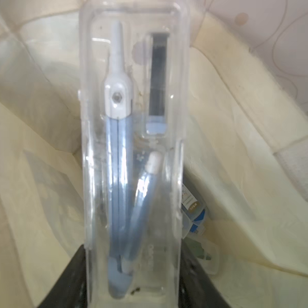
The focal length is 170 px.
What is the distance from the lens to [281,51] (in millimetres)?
298

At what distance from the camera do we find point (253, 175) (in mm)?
166

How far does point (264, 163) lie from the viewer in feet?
0.496

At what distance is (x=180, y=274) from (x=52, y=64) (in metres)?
0.241

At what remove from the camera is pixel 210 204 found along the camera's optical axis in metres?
0.280

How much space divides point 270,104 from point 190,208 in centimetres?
19.2

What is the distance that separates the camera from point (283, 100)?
0.138 m

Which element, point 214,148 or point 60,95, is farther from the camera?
point 60,95

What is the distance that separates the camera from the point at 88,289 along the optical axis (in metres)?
0.075

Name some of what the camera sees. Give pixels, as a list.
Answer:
- clear compass case (132, 133)

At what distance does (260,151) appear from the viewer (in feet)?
0.495

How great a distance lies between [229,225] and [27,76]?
0.321 metres

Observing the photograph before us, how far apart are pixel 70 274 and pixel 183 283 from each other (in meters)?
0.047

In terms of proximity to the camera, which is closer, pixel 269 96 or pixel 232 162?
pixel 269 96

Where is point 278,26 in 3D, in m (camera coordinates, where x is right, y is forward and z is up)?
(0.176, 0.272, 0.171)

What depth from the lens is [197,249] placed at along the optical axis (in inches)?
11.24

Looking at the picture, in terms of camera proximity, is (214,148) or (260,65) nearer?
(260,65)

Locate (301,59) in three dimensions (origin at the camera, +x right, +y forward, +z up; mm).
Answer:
(226, 300, 137)
